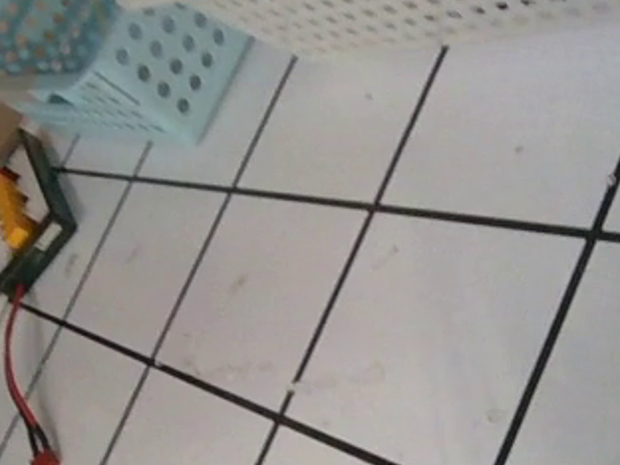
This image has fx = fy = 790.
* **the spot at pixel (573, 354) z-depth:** 261 mm
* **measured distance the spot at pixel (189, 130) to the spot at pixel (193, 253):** 78 mm
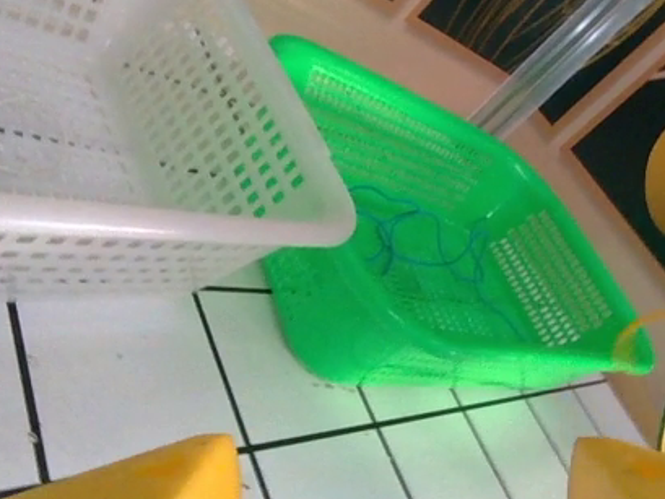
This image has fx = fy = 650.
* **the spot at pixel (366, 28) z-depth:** 676 mm
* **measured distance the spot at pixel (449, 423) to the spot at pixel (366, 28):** 424 mm
